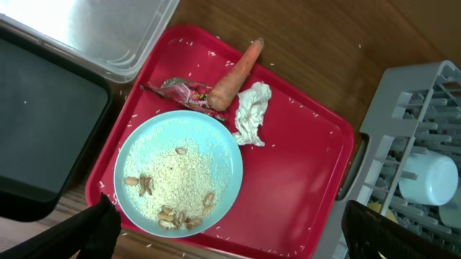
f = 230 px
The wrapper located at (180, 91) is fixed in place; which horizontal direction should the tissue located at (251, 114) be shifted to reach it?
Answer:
left
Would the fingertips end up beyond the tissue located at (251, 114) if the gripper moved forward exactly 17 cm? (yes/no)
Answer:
no
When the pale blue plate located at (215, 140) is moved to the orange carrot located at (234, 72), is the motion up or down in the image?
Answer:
up
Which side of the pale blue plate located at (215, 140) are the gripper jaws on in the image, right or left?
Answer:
right
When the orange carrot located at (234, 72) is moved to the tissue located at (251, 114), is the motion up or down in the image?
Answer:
down
